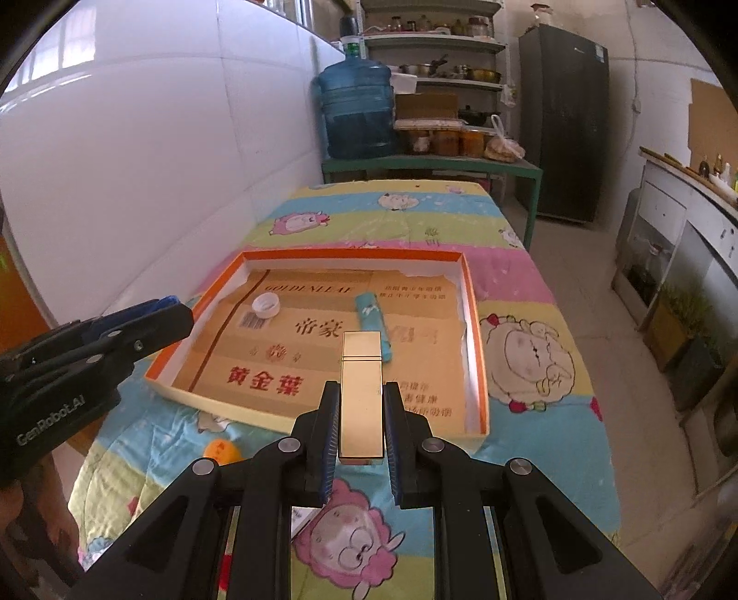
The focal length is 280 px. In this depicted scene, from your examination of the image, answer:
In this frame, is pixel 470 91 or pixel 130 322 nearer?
pixel 130 322

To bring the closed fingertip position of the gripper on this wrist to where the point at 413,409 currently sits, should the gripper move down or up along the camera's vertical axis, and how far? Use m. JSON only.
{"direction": "down", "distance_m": 0.036}

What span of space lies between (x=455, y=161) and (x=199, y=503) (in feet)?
3.401

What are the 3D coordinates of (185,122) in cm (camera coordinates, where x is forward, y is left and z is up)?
(30.2, 27.9, 30.1)

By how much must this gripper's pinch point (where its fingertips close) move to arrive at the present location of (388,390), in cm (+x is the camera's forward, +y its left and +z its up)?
(-1.6, -0.9, 0.6)

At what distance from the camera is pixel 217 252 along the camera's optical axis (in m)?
0.441

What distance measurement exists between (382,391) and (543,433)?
15.9 cm

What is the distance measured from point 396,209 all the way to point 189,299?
39.9 cm

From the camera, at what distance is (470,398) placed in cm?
20.9

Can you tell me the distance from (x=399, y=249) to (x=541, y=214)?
6.302 feet

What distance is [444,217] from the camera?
481 millimetres

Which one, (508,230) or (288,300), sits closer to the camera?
(288,300)

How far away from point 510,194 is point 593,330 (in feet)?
4.992

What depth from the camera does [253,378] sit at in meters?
0.244

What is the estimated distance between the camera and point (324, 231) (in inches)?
18.58

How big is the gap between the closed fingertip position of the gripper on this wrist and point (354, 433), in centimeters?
2.8

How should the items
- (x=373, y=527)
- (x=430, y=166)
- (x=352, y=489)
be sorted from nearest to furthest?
(x=373, y=527) < (x=352, y=489) < (x=430, y=166)

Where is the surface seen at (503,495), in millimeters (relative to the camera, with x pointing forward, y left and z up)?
(62, -39, -50)

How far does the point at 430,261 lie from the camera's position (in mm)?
331

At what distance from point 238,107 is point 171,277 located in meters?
0.373

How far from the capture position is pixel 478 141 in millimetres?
843

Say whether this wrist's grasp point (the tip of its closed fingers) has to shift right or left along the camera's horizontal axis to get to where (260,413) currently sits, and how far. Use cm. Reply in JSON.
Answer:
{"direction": "left", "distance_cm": 7.3}

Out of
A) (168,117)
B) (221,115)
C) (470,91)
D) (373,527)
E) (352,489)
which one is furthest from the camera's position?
(470,91)

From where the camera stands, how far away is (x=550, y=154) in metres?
1.357

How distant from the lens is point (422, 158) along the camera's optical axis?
859 millimetres

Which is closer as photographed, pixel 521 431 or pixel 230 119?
pixel 521 431

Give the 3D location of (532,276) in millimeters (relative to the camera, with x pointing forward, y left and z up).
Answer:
(329, -224, 52)
